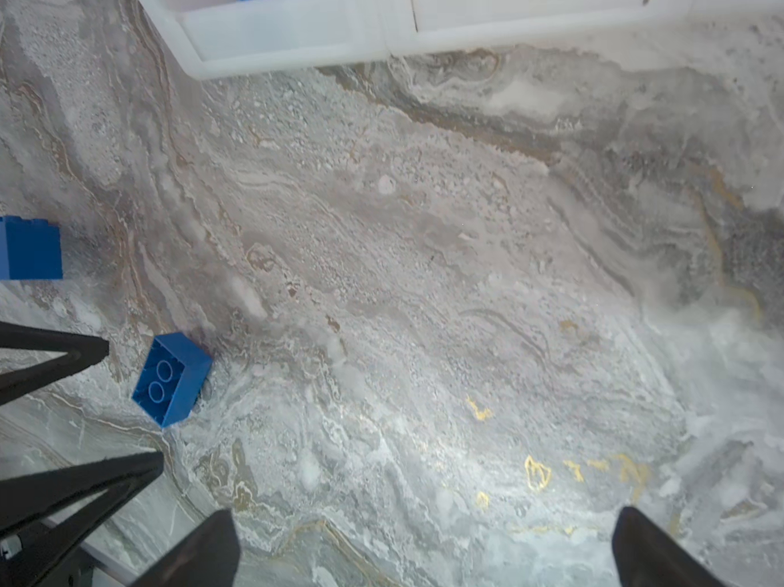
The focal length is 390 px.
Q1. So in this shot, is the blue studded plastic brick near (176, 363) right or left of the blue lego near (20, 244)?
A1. right

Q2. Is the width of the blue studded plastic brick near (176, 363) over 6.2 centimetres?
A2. no

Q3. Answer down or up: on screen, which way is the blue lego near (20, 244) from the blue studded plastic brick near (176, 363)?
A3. up

